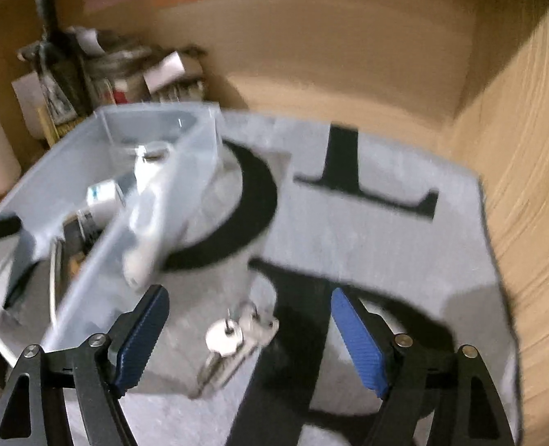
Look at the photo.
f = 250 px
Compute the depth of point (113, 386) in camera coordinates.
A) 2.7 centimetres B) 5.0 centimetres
B
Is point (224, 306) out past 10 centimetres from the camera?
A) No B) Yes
B
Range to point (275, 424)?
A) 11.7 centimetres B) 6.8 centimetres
A
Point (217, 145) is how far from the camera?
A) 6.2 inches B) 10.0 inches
B
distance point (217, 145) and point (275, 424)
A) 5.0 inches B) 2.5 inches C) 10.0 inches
C
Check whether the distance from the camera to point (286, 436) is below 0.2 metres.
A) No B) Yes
B
